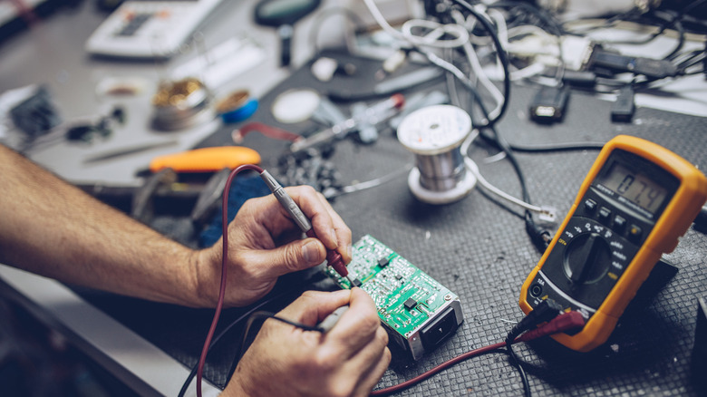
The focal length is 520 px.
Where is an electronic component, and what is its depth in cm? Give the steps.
Location: (403, 296)
Endpoints: (353, 249), (447, 336)
Span in the image = sqrt((447 - 353)^2 + (336 - 249)^2) = 128 px
Real span ≈ 9.1 cm
Depth = focal length * real span / span in the image = 520 * 9.1 / 128 = 37.0 cm
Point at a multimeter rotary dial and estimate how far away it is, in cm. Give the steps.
Location: (587, 261)
Endpoints: (564, 292), (613, 230)
Span in the image = sqrt((613 - 564)^2 + (292 - 230)^2) = 79 px
Real span ≈ 5.1 cm
Depth = focal length * real span / span in the image = 520 * 5.1 / 79 = 33.6 cm
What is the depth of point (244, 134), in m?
0.614
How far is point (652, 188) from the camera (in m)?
0.321
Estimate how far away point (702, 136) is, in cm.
45.0
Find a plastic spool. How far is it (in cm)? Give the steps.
Location: (437, 153)
Endpoints: (431, 106), (443, 203)
Span in the image = sqrt((443 - 431)^2 + (203 - 106)^2) = 98 px
Real span ≈ 8.4 cm
Depth = focal length * real span / span in the image = 520 * 8.4 / 98 = 44.6 cm
